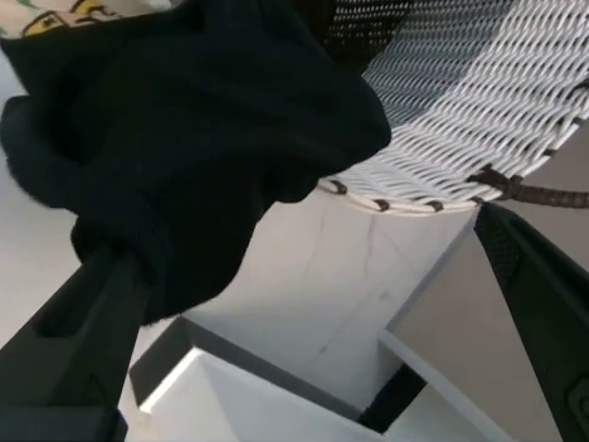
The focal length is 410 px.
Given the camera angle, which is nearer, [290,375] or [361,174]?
[361,174]

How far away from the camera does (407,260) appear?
108.1 cm

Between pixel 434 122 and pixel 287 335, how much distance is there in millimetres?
699

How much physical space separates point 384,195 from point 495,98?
201 mm

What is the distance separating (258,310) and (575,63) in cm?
70.6

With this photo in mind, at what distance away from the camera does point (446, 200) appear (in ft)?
0.929

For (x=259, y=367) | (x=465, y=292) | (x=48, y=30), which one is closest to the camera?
(x=48, y=30)

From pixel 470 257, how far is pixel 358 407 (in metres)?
0.561

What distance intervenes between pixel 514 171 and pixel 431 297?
2.852 ft

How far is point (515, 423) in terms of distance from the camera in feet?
2.897

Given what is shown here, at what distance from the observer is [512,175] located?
30.5cm

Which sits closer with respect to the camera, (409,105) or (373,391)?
(409,105)

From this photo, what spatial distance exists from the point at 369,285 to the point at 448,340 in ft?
0.808

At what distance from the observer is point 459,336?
1028 millimetres

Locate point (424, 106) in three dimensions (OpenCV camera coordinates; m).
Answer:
(0.135, -0.119, 0.426)

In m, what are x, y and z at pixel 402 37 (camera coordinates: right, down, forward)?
(0.143, -0.244, 0.542)

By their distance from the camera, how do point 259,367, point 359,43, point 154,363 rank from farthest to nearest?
point 259,367, point 154,363, point 359,43

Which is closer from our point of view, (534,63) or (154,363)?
(534,63)

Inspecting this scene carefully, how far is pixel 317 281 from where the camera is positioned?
0.944 metres

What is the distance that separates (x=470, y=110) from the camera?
0.390m

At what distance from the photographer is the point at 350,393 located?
3.947ft

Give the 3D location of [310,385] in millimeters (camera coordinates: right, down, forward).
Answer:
(41, 434, 1067)

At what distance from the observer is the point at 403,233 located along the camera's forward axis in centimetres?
102.7
